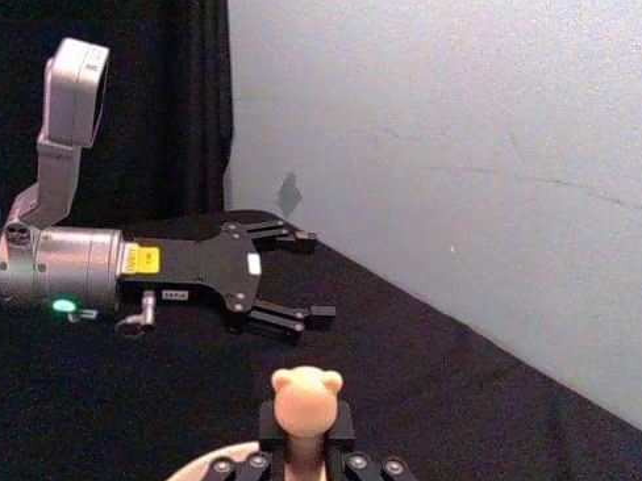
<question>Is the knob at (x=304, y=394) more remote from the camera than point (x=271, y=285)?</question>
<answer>No.</answer>
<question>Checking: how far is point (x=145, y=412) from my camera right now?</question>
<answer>411 millimeters from the camera.</answer>
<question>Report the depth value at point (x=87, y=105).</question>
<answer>It's about 244 millimeters away.</answer>
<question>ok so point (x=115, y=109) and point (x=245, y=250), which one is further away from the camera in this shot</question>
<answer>Point (x=115, y=109) is the more distant one.</answer>
